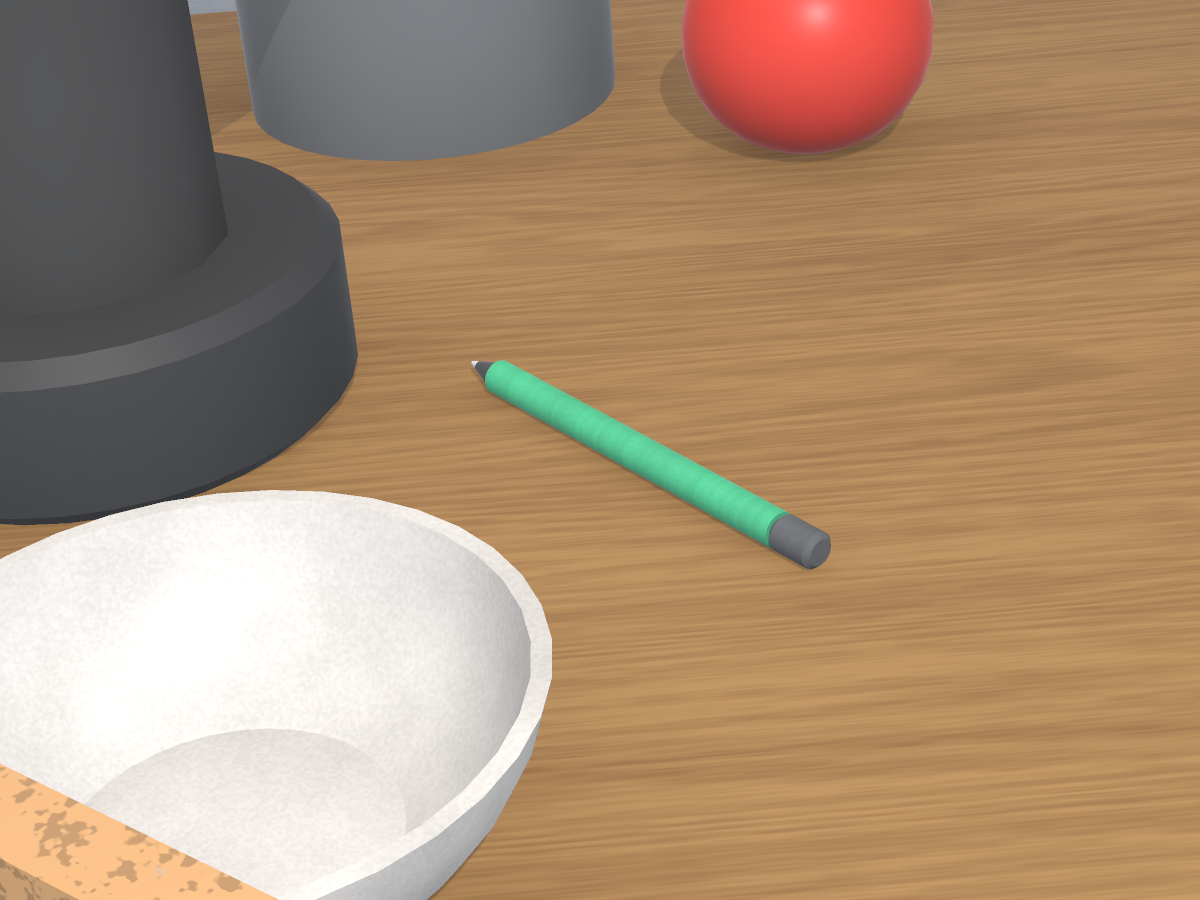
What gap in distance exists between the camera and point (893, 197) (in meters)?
0.482

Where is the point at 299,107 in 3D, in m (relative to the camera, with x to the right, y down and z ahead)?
(-0.079, -0.090, 0.525)

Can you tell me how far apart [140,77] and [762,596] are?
0.147 m

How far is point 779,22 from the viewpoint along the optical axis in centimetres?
47.1

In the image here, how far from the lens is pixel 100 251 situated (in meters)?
0.374

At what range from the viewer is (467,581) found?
0.303m

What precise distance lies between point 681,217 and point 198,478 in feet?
0.498

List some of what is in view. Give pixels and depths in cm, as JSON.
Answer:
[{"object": "pen", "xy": [659, 464], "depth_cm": 37.2}]

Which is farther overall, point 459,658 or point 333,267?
point 333,267

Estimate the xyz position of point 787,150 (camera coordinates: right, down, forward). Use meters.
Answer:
(0.046, -0.074, 0.496)

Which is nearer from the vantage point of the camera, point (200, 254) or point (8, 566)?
point (8, 566)

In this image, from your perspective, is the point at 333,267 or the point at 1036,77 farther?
the point at 1036,77

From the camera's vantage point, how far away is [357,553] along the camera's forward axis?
0.316m

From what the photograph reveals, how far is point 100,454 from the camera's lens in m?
0.368

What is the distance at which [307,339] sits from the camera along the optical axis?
38.9 centimetres

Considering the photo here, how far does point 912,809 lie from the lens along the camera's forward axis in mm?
296

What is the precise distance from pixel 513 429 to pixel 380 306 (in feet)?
0.217

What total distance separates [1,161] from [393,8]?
161 mm
